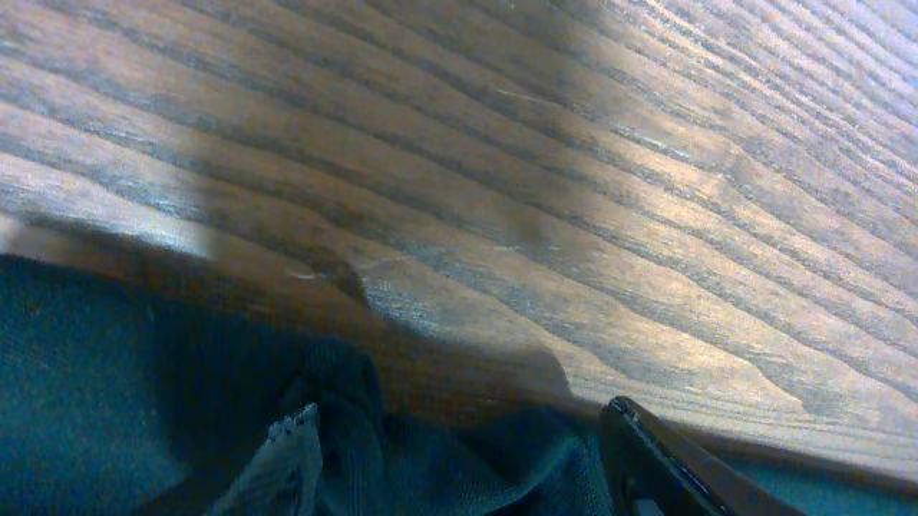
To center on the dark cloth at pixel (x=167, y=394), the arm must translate left.
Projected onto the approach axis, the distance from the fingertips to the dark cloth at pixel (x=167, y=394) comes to 9 millimetres.
